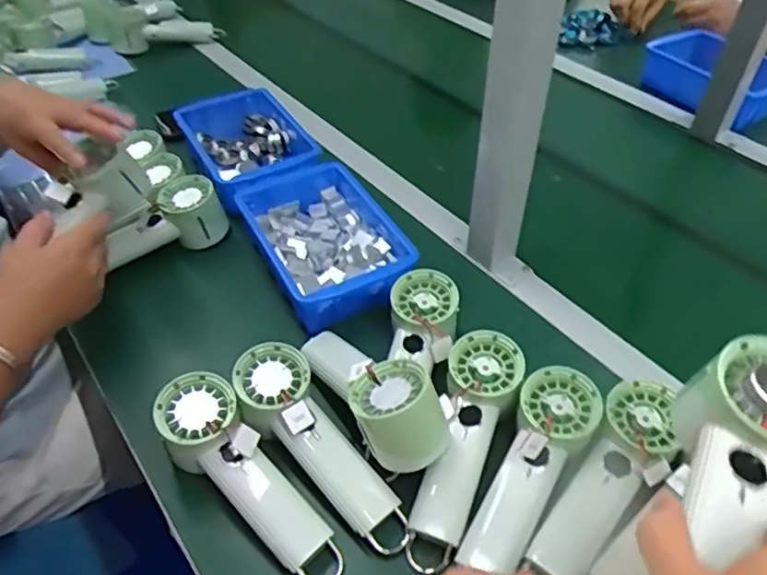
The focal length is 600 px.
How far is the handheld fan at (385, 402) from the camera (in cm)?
50.5
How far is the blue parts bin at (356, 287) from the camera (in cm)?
66.6
